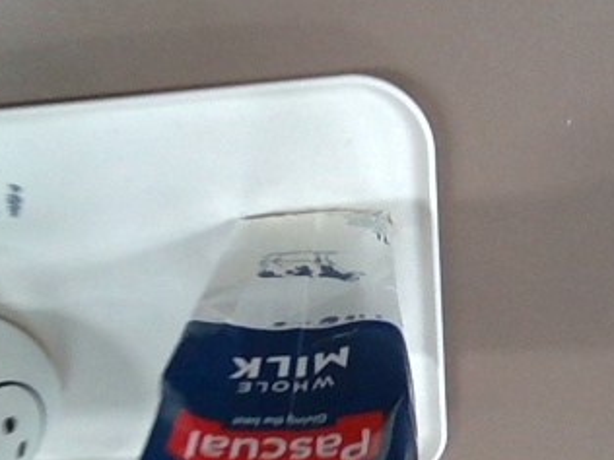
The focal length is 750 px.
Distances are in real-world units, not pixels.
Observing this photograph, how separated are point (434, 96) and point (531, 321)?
122 millimetres

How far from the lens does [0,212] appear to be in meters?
0.360

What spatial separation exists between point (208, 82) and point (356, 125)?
6.5 centimetres

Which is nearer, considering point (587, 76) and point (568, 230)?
point (587, 76)

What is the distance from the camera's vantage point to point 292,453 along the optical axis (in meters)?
0.187

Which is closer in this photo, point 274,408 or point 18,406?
point 274,408

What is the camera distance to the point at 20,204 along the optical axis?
35.8 centimetres

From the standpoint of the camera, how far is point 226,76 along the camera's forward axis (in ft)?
1.073

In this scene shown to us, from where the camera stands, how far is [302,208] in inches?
13.46

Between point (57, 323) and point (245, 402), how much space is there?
20.8 cm

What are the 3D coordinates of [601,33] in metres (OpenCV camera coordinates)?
(0.118, -0.078, 0.304)

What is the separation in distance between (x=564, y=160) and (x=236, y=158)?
14.3cm

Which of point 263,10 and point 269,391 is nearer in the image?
point 269,391

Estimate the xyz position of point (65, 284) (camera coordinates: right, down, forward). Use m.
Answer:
(-0.118, 0.027, 0.373)

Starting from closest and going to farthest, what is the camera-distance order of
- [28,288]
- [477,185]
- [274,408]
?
[274,408]
[477,185]
[28,288]

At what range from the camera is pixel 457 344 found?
0.370 meters

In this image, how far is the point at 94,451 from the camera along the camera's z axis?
16.35 inches

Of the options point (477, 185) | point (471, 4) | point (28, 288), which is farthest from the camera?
point (28, 288)

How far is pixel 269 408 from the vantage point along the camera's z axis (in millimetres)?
203

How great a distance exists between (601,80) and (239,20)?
15.0 cm

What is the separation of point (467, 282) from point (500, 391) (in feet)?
0.222

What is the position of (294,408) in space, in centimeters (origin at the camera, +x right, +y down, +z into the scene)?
(-0.3, 4.9, 20.2)

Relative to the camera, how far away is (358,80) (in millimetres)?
315
